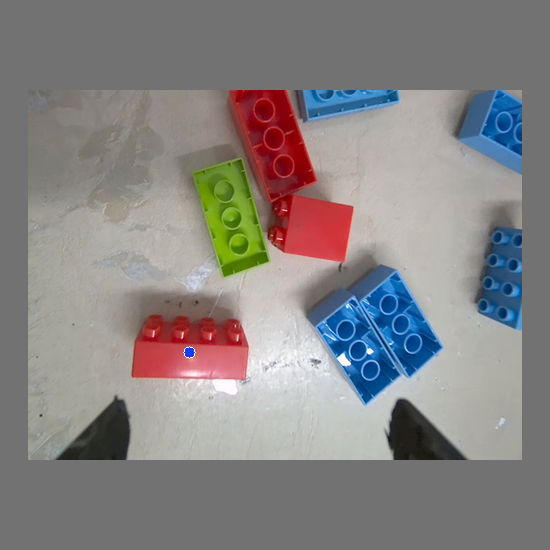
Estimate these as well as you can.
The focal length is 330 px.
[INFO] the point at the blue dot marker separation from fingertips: 0.098 meters
